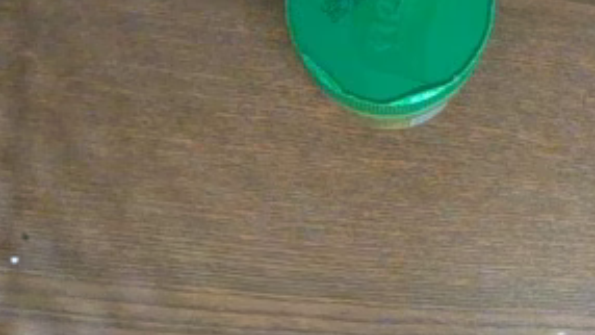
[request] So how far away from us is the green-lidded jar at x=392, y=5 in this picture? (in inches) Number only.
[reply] 8.4
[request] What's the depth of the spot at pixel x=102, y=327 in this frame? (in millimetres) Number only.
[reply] 313
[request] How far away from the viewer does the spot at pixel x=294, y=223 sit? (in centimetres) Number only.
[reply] 30.2
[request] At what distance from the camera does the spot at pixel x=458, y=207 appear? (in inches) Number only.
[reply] 11.5
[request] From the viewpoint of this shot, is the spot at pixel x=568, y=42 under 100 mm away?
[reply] No
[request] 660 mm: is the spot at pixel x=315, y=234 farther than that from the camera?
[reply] No
